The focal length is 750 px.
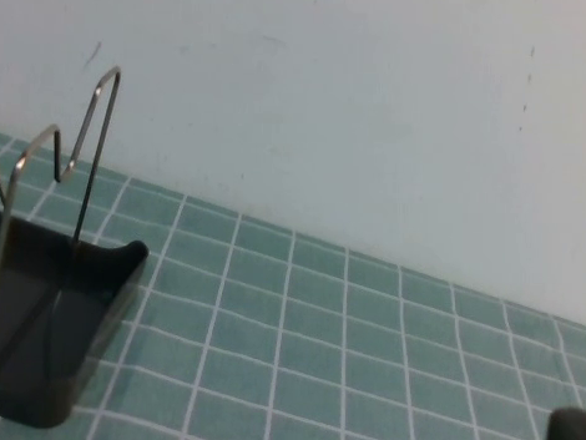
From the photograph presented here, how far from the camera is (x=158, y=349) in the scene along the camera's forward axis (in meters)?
0.469

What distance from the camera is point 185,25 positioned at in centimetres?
56.5

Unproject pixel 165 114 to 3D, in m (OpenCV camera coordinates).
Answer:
(-0.100, -0.083, 0.600)

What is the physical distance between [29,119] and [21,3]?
0.090 meters

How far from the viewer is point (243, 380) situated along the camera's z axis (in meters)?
0.471

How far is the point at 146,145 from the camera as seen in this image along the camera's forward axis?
61.5 cm

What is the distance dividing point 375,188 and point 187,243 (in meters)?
0.160

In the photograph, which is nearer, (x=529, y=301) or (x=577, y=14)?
(x=577, y=14)

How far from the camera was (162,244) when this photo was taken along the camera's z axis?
0.562m

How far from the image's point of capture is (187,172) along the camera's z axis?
0.624 metres

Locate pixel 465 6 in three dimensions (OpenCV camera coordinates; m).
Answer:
(0.121, -0.149, 0.541)

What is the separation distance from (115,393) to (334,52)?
0.956 feet

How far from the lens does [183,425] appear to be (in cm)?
42.4

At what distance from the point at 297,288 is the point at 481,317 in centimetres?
16.5

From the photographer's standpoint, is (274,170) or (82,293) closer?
(82,293)

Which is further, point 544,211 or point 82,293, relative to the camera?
point 544,211

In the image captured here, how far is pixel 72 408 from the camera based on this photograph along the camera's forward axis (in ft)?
1.342

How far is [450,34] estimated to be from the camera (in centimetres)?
55.1

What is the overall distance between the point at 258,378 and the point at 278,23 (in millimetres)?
256

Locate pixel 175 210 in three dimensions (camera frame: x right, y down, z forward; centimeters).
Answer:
(-9.4, -0.8, 60.5)

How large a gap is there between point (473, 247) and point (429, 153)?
96 mm
